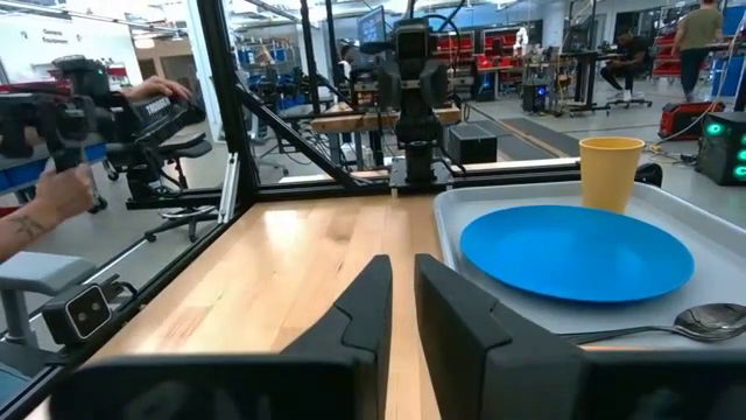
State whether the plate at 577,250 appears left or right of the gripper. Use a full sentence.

Horizontally, the plate at 577,250 is offset from the gripper to the right.

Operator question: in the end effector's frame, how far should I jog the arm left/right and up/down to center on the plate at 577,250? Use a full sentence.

To line the gripper up with the plate at 577,250 in its own frame, it should move 24.9 cm to the right and 16.0 cm down.

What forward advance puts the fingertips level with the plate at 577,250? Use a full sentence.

Depth-wise, along the approach, the plate at 577,250 lies in front of the fingers by 33.5 cm.

